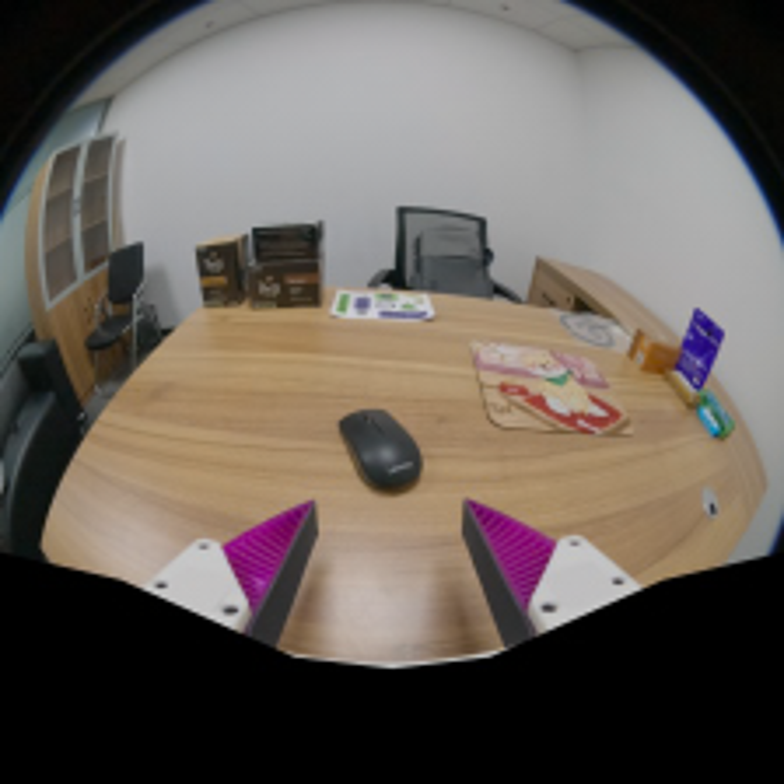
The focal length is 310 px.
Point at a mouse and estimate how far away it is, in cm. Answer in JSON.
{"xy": [386, 456], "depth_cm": 27.5}
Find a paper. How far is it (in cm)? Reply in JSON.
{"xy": [390, 306], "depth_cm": 60.5}
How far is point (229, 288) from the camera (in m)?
0.551
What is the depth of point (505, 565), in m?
0.099
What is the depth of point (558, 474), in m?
0.300
